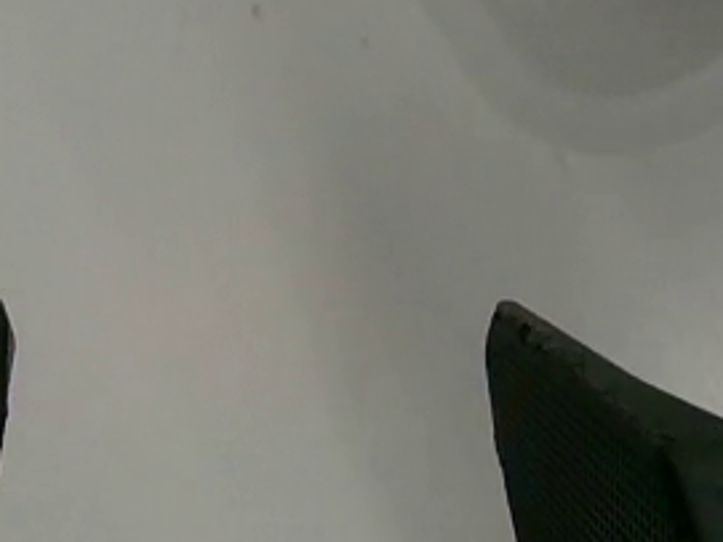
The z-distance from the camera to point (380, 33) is 0.39 meters.
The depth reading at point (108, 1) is 0.45 meters.
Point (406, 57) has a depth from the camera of 0.38 meters.
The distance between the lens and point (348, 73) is 0.39 meters.
